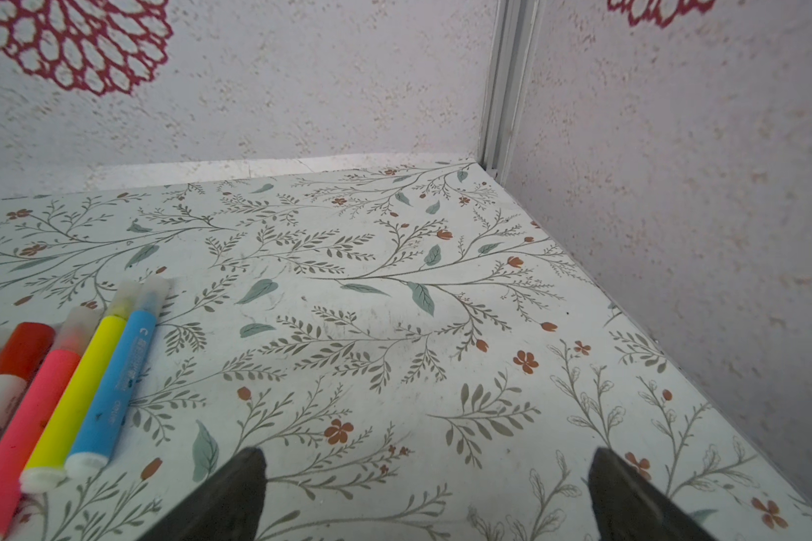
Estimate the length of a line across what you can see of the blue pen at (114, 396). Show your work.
Actual size ~ 12.7 cm
Edge pixels: (81, 477), (163, 281)
Size in the image = sqrt((163 - 81)**2 + (477 - 281)**2) = 212 px
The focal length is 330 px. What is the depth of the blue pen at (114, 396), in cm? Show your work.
Depth = focal length * actual size / size in the image = 330 * 12.7 / 212 = 19.8 cm
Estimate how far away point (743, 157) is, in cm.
22.8
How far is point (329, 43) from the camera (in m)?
0.387
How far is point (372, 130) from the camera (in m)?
0.458
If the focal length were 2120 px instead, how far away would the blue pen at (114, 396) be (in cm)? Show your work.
Depth = focal length * actual size / size in the image = 2120 * 12.7 / 212 = 127.0 cm
